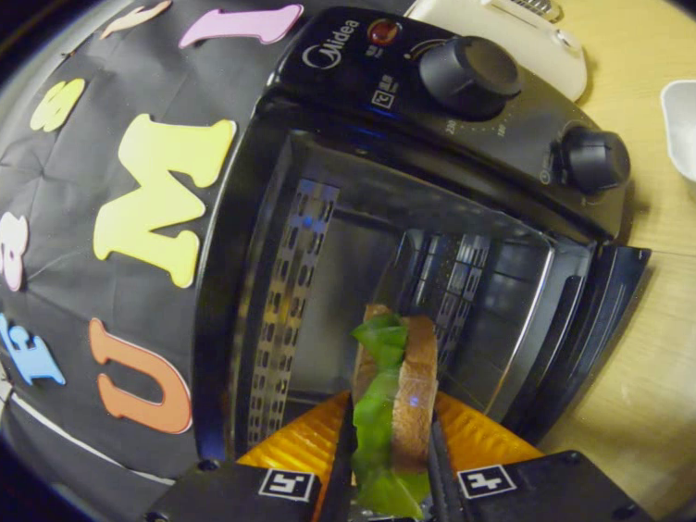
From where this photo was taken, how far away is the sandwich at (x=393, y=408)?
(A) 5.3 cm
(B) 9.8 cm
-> (B)
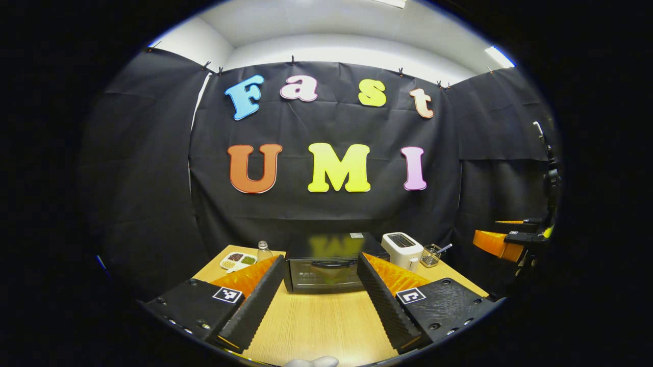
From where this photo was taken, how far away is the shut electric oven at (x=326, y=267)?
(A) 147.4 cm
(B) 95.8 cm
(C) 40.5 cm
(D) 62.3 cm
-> (C)
